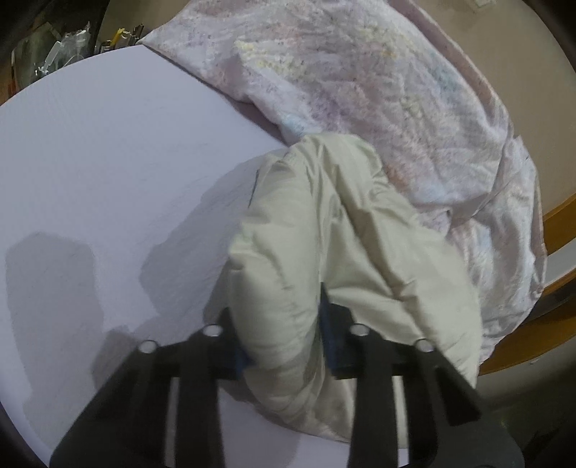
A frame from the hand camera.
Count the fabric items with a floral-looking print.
Just one

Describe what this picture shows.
A bunched-up, pale cream piece of fabric sits on a whitish surface in front of a crumpled patterned cloth, with black gripper fingers reaching in from the bottom.

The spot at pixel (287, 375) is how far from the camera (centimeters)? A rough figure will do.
About 8 cm

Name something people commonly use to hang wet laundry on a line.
Clothespins

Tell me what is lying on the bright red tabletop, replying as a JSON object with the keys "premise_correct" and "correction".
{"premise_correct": false, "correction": "The tabletop is not bright red; it is a pale whitish-grey, and crumpled fabric is lying on it."}

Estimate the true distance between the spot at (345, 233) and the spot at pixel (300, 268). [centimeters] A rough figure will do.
About 7 cm

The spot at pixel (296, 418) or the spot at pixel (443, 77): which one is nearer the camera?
The spot at pixel (296, 418)

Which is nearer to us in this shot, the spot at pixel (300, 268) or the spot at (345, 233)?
The spot at pixel (300, 268)

